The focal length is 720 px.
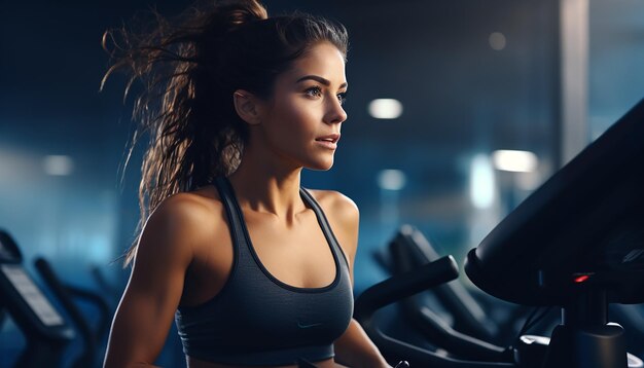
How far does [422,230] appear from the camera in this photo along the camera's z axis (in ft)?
18.2

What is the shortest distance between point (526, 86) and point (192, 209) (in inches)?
165

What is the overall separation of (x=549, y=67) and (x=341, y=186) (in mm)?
1743

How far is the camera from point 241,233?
43.5 inches

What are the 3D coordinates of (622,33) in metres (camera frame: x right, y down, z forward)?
(1.73, -0.87, 4.13)

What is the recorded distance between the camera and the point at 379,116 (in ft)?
18.1

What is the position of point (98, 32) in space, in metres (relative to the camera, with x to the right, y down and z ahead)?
(-1.61, -1.09, 5.16)

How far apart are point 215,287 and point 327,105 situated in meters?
0.33

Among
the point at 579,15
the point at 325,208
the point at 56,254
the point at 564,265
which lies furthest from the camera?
the point at 56,254

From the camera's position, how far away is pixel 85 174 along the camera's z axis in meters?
5.23

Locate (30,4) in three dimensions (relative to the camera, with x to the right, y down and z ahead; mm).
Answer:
(-2008, -1236, 4949)

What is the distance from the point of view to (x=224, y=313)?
3.43 feet

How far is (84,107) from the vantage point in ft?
17.0

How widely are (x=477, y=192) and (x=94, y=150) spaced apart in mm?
2819

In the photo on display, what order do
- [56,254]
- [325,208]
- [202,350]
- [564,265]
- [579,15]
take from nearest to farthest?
[564,265] → [202,350] → [325,208] → [579,15] → [56,254]

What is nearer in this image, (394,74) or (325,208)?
(325,208)

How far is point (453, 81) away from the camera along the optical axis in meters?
5.28

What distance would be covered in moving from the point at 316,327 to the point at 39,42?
4518mm

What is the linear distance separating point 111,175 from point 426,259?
125 inches

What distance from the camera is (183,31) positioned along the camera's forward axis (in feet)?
4.35

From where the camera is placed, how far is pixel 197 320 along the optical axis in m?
1.08

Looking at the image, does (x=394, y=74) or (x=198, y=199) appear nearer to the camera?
(x=198, y=199)

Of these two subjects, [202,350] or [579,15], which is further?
[579,15]
